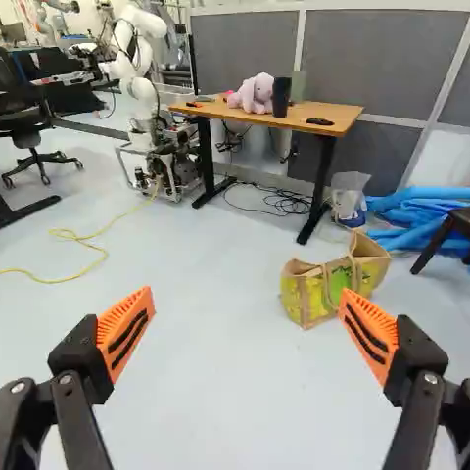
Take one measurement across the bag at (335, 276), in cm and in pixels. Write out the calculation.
Physical size: about 51.6 cm
Opposite edges: (282, 302), (387, 252)
Size in pixels = sqrt((387 - 282)^2 + (302 - 252)^2) = 116 px
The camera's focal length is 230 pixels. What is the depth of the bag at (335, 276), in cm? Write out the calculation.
Depth = focal length * physical size / size in pixels = 230 * 51.6 / 116 = 102.3 cm
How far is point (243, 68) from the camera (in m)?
1.611
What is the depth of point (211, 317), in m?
1.138
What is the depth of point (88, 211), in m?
1.824
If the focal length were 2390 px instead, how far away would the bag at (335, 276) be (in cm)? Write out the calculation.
Depth = focal length * physical size / size in pixels = 2390 * 51.6 / 116 = 1063.1 cm
